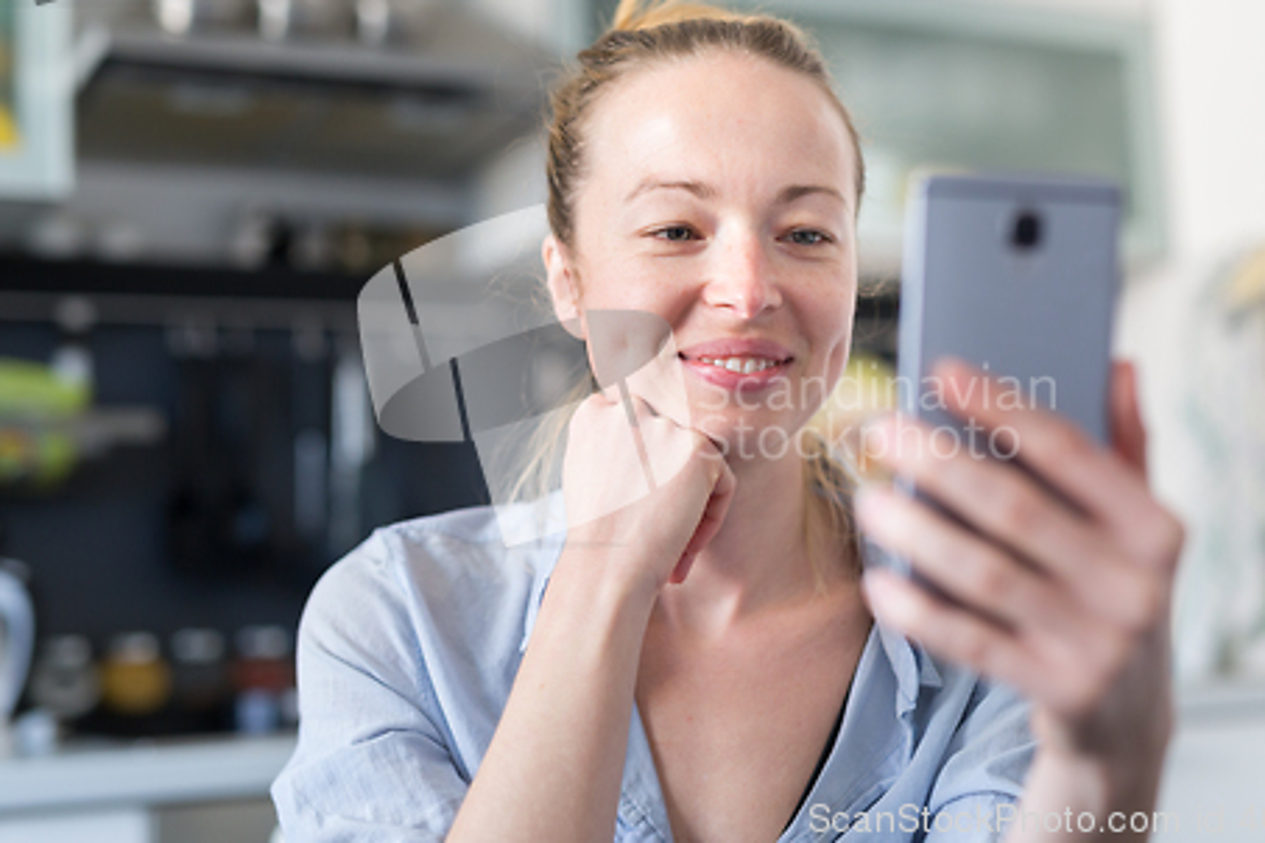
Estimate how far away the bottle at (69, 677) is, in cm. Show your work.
Endpoints: (66, 634), (66, 720)
Physical span ≈ 9.8 cm
Span in the image = 720 - 634 = 86 px
Focal length ≈ 1200 px
Distance = focal length × physical span / span in the image = 1200 × 9.8 / 86 = 136.7 cm
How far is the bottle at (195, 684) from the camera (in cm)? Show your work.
Endpoints: (197, 628), (202, 729)
Physical span ≈ 12.4 cm
Span in the image = √((202 - 197)² + (729 - 628)²) = 101 px
Distance = focal length × physical span / span in the image = 1200 × 12.4 / 101 = 147.3 cm
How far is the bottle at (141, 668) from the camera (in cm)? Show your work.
Endpoints: (137, 631), (137, 715)
Physical span ≈ 9.9 cm
Span in the image = 715 - 631 = 84 px
Distance = focal length × physical span / span in the image = 1200 × 9.9 / 84 = 141.4 cm
